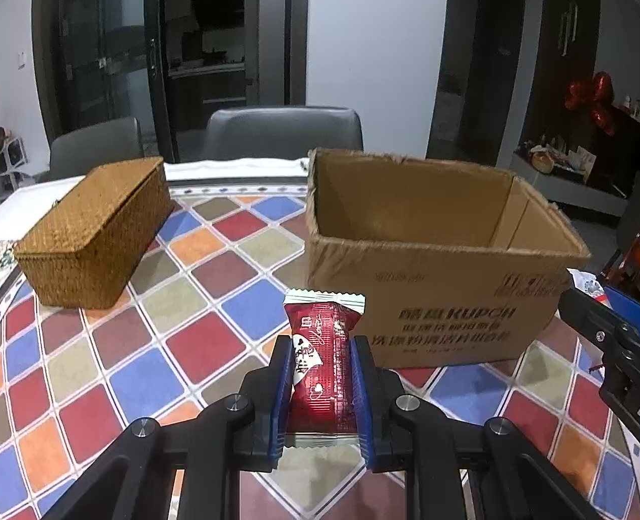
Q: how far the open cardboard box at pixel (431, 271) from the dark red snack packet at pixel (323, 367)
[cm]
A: 11 centimeters
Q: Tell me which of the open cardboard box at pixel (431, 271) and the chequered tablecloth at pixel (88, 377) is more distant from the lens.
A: the chequered tablecloth
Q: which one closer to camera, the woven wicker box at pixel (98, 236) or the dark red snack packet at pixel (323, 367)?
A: the dark red snack packet
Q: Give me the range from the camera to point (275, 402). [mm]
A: 75 millimeters
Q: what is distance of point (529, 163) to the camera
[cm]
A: 183 centimeters
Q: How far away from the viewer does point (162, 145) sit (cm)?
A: 142 centimeters
